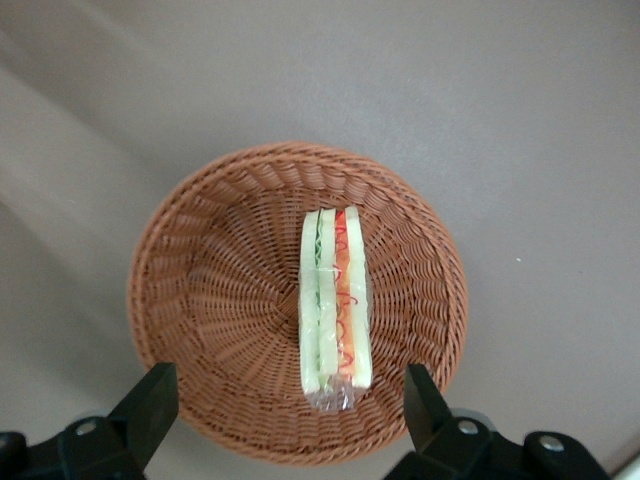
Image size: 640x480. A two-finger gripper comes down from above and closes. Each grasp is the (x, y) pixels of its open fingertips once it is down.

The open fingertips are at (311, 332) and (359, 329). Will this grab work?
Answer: No

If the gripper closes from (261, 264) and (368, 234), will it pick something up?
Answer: No

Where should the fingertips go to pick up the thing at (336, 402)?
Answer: [[285, 333], [386, 328]]

